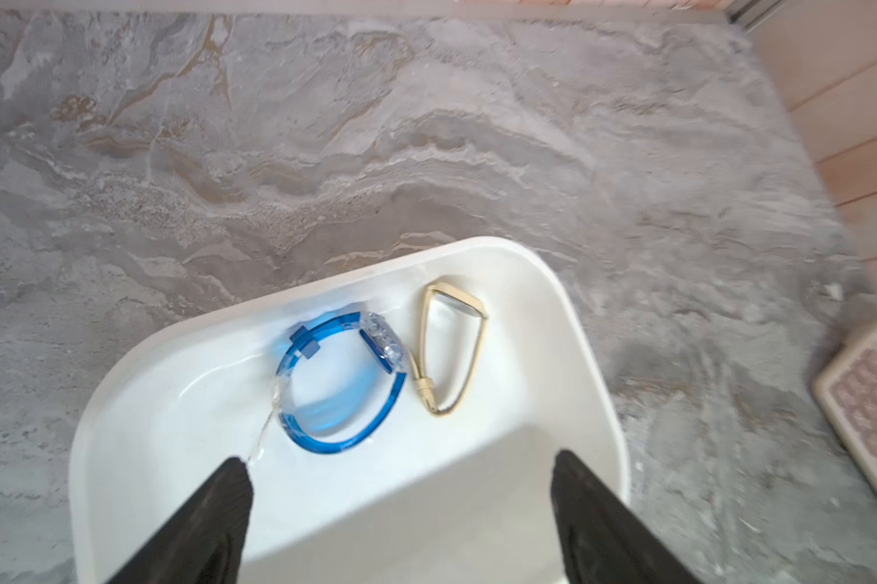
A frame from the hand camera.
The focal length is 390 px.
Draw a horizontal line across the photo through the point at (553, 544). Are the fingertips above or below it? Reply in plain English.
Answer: The fingertips appear above the point at (553, 544) in the photo.
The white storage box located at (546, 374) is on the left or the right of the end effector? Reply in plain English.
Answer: In the photo, the white storage box located at (546, 374) is found to the right of the gripper.
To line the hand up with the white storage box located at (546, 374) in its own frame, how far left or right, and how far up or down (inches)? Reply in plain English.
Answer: To center the white storage box located at (546, 374) on the tool axis, the gripper moves 3.4 in right and 3.1 in down.
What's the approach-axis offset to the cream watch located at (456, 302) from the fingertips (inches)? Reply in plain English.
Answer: The fingertips would come level with the cream watch located at (456, 302) after a forward move of 5.3 in.
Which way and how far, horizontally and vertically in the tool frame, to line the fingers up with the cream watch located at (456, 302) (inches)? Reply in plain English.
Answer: To line the gripper up with the cream watch located at (456, 302) in its own frame, it should move 1.3 in right and 1.8 in down.
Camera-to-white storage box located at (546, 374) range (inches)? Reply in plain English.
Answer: Looking through the camera, the white storage box located at (546, 374) is about 9.1 in away.
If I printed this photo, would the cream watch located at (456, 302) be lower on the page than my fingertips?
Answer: No.
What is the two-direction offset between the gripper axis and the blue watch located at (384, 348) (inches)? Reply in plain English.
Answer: To line the gripper up with the blue watch located at (384, 348) in its own frame, it should move 0.3 in left and 2.1 in down.
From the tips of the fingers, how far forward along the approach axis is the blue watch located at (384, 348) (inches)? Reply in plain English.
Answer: In the pointing direction, the distance still to close between the jaws and the blue watch located at (384, 348) is 4.1 in.
